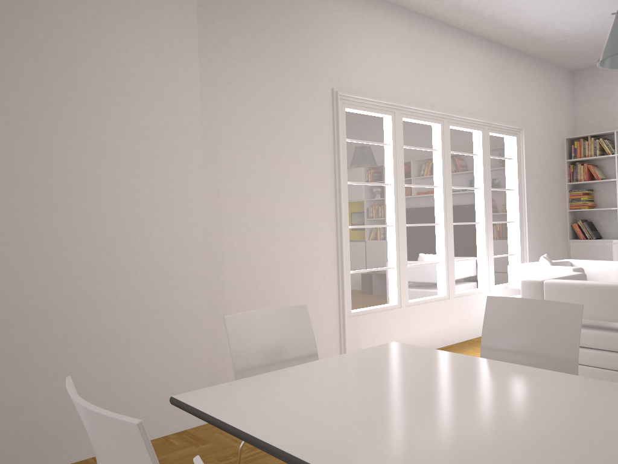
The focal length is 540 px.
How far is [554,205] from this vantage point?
740 centimetres

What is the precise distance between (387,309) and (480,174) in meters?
2.23

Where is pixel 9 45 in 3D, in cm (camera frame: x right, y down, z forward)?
(-163, -95, 292)

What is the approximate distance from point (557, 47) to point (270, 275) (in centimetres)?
506

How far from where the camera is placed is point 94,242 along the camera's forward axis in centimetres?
318

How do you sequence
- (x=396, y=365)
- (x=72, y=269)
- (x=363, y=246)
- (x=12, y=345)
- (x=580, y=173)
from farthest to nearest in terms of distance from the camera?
(x=580, y=173) > (x=363, y=246) > (x=72, y=269) > (x=12, y=345) > (x=396, y=365)

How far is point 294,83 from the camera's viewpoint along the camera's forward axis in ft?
14.6

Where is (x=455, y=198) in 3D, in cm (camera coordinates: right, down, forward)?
(164, -25, 598)

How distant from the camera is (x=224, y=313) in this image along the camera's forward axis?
3.95m

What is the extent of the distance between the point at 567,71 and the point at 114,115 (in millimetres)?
6892

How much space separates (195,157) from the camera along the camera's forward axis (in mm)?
3629

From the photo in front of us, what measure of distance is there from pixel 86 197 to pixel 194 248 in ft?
2.52

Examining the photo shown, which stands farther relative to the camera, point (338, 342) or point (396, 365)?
point (338, 342)

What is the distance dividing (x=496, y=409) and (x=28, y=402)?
8.19 feet

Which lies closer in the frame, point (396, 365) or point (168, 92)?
point (396, 365)

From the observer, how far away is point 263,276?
4.19 m

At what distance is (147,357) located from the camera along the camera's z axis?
3.37 m

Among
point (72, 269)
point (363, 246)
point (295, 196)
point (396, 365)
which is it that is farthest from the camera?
point (363, 246)

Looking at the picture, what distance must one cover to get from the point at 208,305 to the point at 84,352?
955 mm

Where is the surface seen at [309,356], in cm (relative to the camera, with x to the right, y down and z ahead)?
(0, 65, 257)

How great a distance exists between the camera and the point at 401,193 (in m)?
5.29

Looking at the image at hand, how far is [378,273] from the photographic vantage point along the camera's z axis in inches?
201

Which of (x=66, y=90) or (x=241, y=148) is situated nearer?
(x=66, y=90)
